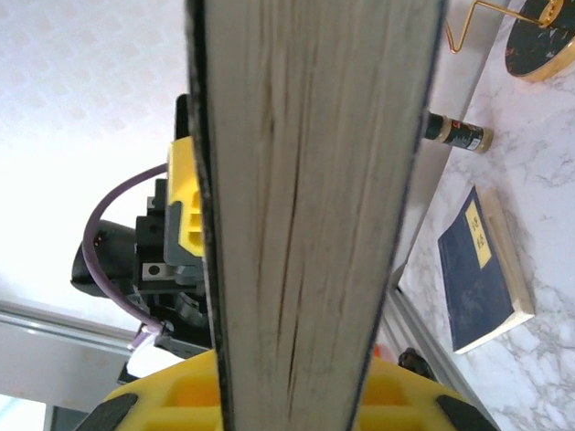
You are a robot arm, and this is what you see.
How much farther from the camera is the point at (409, 363) than the point at (546, 83)? Roughly is fine. Tell me briefly. by 114 mm
the depth at the point at (154, 64)? Roughly is fine. Tell me briefly. Looks like 638 mm.
If I drew a straight line from the point at (559, 260) to the point at (154, 64), how long would it be? Roughly is fine. Answer in a sentence. It comes to 661 mm.
how much deeper in the frame is the point at (70, 153) than the point at (559, 260)
Roughly is fine. Answer in a sentence. The point at (70, 153) is 344 mm farther back.
Find the distance between the point at (497, 280) and the camera. Roughly is fine. Answer in a sentence. I'd estimate 406 mm.
